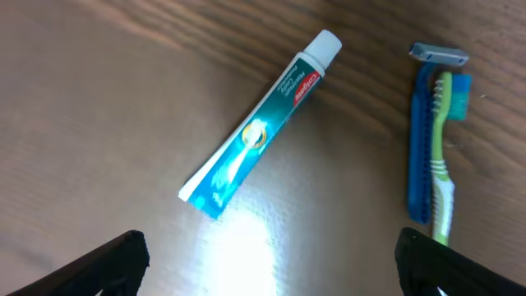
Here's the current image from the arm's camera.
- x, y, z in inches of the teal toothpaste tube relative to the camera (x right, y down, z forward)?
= (-1.6, 1.2, 7.2)
